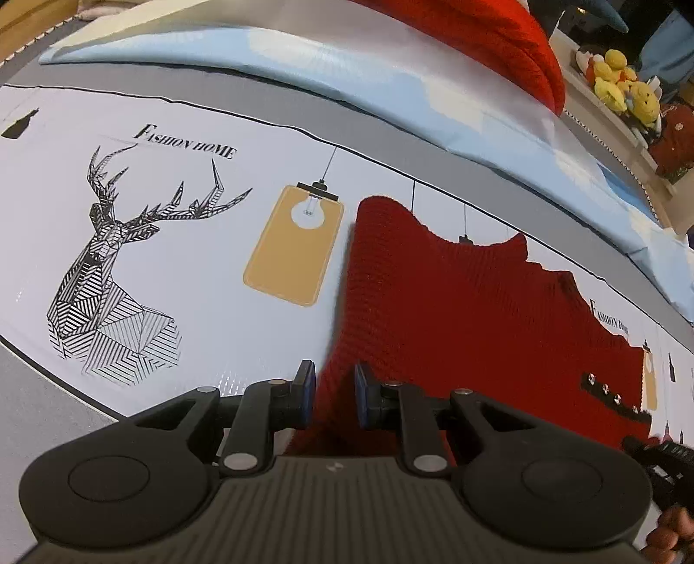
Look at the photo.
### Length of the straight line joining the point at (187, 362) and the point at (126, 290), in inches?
3 in

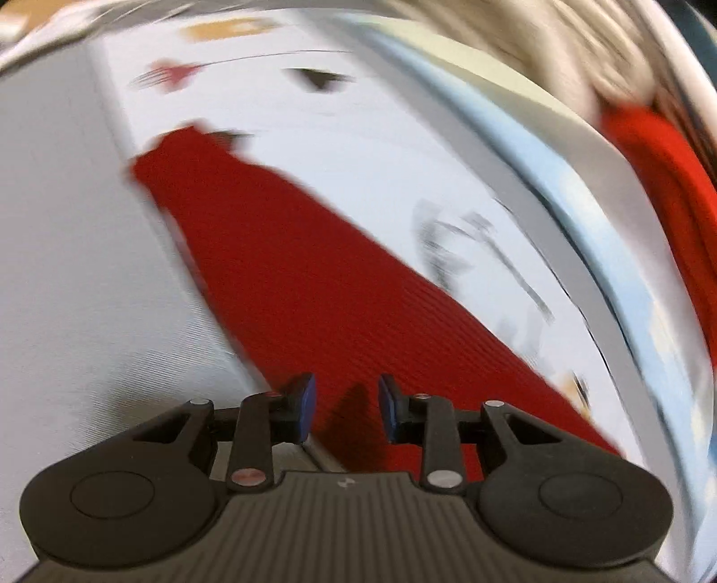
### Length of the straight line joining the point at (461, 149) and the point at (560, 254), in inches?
7 in

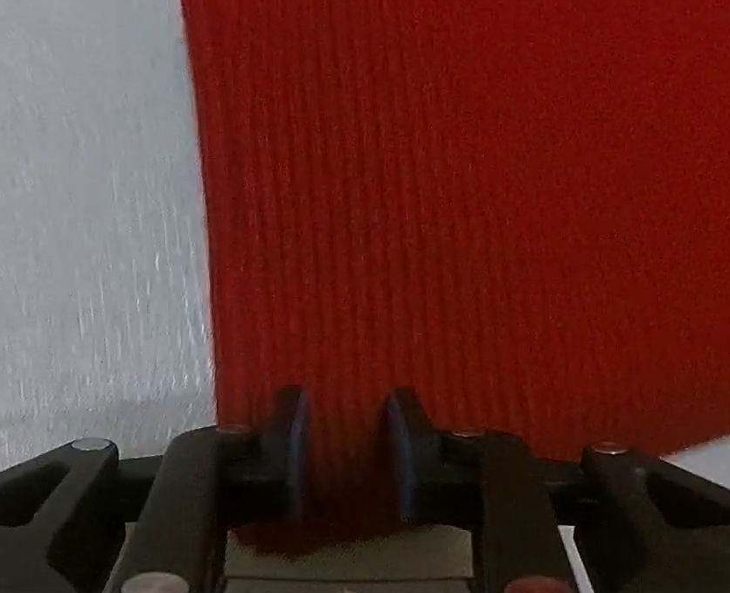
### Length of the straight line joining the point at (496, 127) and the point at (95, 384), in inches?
6 in

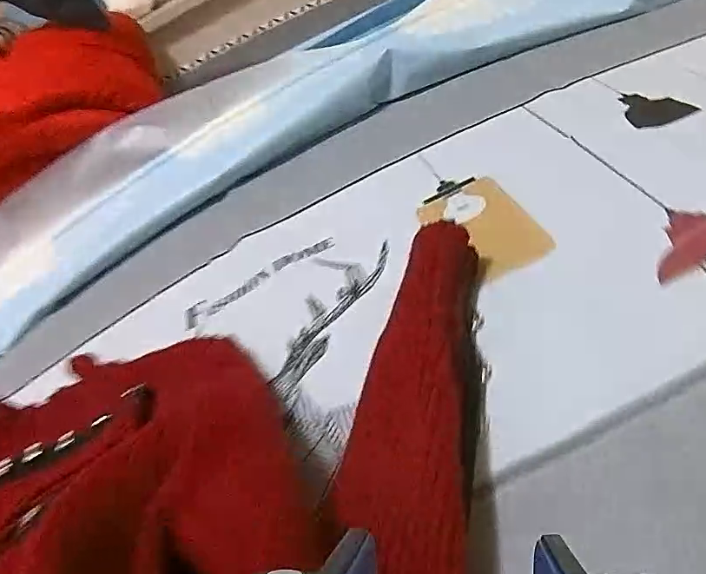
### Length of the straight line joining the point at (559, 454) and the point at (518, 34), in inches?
19 in

